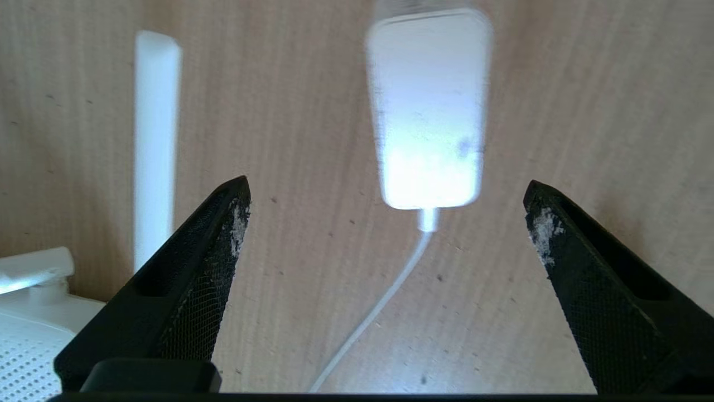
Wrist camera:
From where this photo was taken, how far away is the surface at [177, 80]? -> The depth is 0.156 m.
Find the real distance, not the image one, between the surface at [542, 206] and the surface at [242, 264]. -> About 0.138 m, straight-line.
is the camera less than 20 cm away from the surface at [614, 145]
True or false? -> true
